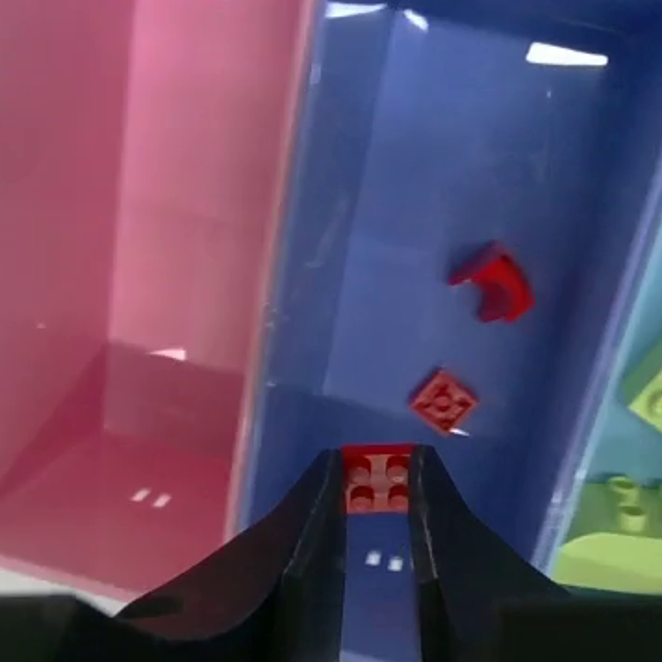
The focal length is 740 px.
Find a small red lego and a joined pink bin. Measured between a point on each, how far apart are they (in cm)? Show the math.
Small red lego: at (442, 401), depth ~ 23.3 cm
Joined pink bin: at (136, 49), depth ~ 21.2 cm
Difference across the image ~ 13.7 cm
Depth difference = 23.3 - 21.2 = 2.1 cm
Distance = sqrt(difference across the image**2 + depth difference**2) = sqrt(13.7**2 + 2.1**2) = 13.9 cm
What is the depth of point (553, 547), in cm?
17.0
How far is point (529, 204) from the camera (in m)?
0.212
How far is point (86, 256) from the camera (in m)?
0.216
